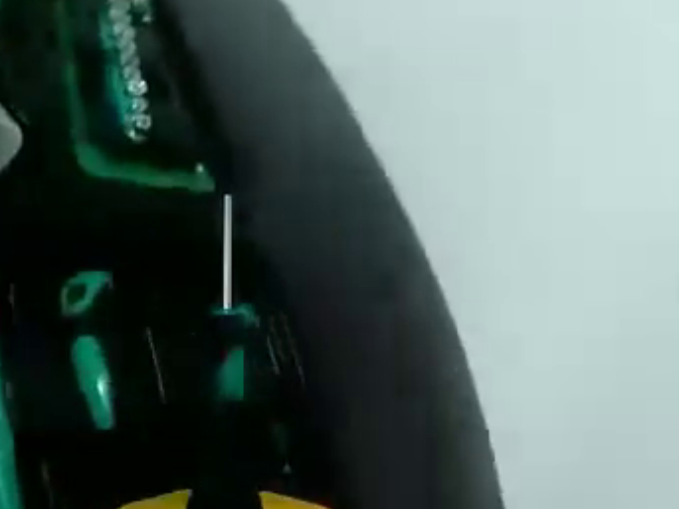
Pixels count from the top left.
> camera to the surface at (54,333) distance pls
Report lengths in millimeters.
117 millimeters
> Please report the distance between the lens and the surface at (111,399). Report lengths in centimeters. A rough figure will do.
12 centimeters
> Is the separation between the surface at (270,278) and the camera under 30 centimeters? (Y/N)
Y
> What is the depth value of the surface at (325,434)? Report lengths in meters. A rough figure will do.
0.19 meters
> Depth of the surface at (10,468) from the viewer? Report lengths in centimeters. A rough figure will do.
9 centimeters
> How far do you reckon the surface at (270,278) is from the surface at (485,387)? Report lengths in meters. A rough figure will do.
0.27 meters
